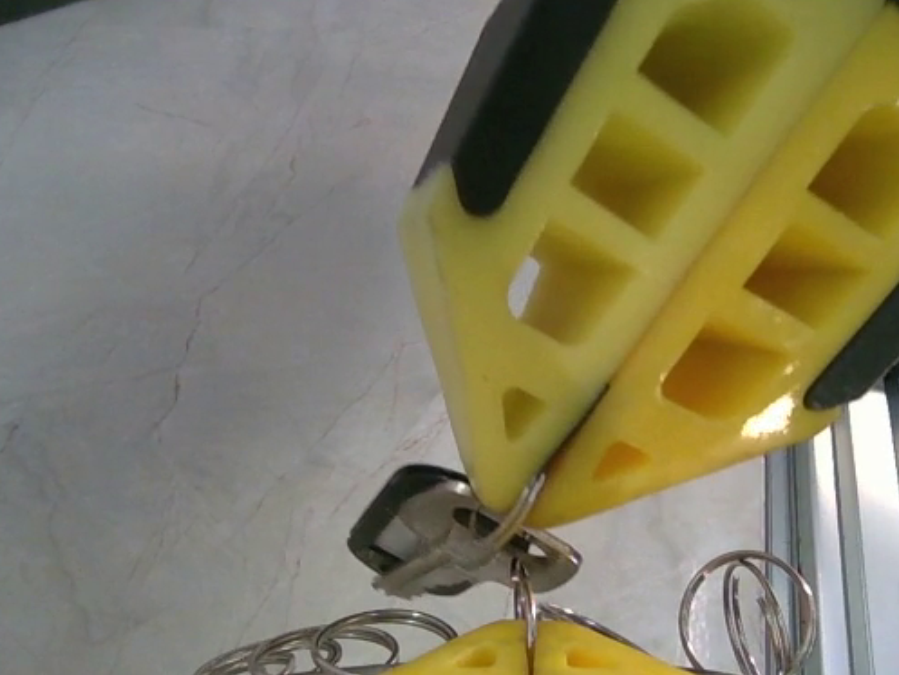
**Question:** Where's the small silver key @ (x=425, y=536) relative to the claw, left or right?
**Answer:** The small silver key @ (x=425, y=536)? left.

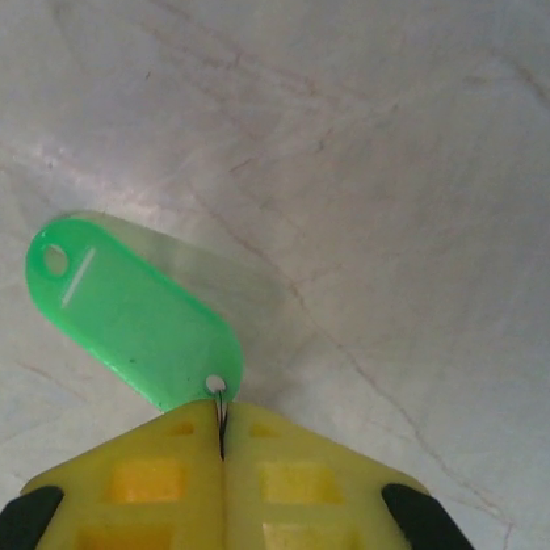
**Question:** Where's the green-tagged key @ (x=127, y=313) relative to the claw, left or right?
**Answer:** The green-tagged key @ (x=127, y=313)? left.

